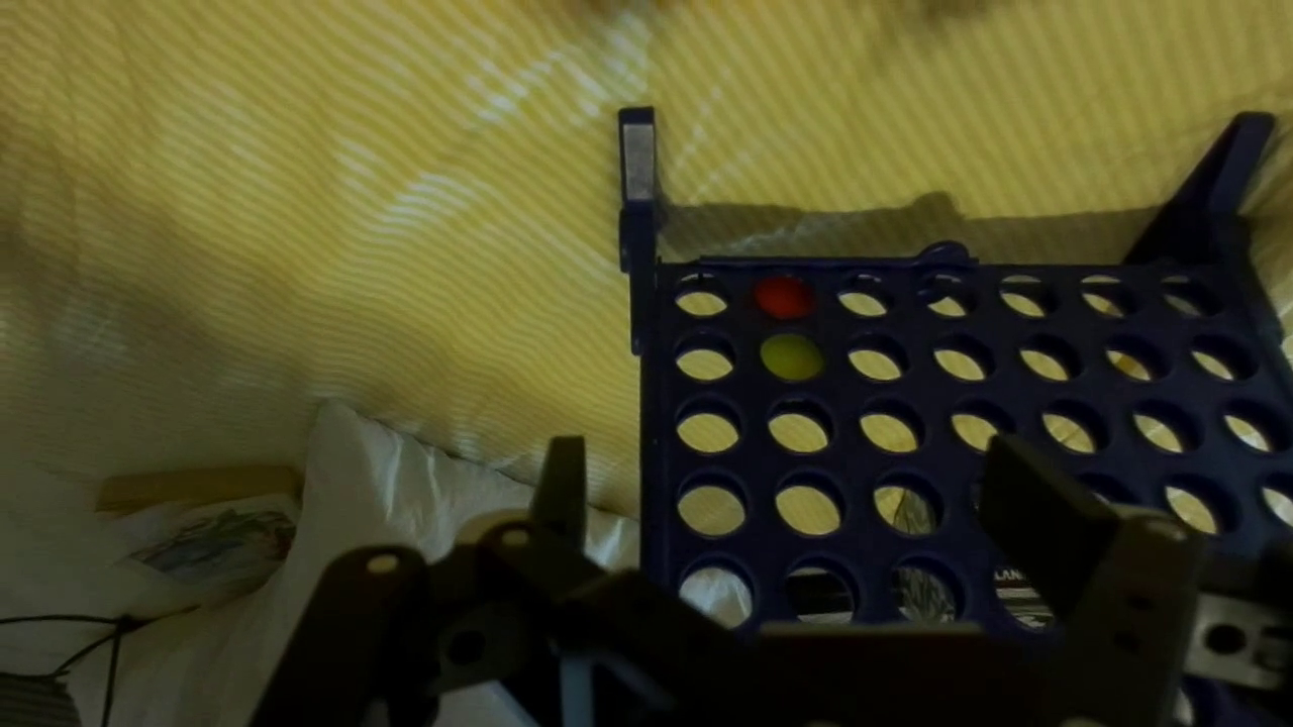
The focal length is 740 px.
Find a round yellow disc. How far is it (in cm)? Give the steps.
Position in the image: (792, 358)
Opposite edges: (761, 357), (822, 357)
Size in the image = 822 - 761 = 61 px
Physical size ≈ 2.4 cm
Depth = focal length · physical size / size in the image = 740 · 2.4 / 61 = 29.1 cm
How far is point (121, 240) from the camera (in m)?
0.354
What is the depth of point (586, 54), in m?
0.277
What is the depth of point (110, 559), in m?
0.607
